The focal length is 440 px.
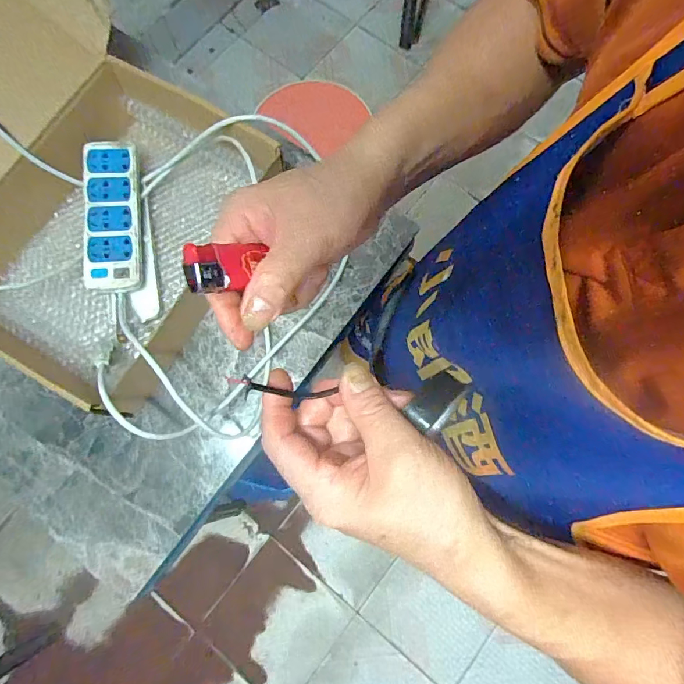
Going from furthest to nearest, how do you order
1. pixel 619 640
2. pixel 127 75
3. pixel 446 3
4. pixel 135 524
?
pixel 446 3
pixel 127 75
pixel 135 524
pixel 619 640

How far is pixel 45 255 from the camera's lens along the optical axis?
1.935 feet

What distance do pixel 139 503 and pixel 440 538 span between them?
441 mm

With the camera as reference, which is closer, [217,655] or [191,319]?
[191,319]

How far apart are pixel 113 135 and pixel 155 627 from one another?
3.834ft

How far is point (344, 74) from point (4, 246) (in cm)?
147.1

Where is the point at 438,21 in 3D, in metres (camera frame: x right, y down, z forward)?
(0.359, -1.196, 1.630)

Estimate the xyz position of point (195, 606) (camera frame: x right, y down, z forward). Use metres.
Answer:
(-0.384, 0.695, 1.147)

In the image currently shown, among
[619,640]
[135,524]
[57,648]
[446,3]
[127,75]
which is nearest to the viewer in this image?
[619,640]

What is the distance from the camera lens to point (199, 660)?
1107 millimetres

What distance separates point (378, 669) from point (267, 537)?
424mm

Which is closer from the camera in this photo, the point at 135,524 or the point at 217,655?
the point at 135,524

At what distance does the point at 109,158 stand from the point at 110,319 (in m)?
0.211

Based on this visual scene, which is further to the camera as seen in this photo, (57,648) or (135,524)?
(57,648)

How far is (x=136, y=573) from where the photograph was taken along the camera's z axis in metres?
0.508

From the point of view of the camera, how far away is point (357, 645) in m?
1.100

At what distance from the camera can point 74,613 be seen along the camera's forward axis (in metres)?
1.130

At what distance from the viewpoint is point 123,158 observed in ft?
1.878

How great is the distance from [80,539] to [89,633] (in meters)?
0.861

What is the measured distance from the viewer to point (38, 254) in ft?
1.937

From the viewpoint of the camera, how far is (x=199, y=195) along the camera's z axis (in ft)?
2.012

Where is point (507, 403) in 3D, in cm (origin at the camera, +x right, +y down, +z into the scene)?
(11.0, 4.1, 29.0)

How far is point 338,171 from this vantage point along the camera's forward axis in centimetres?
24.7
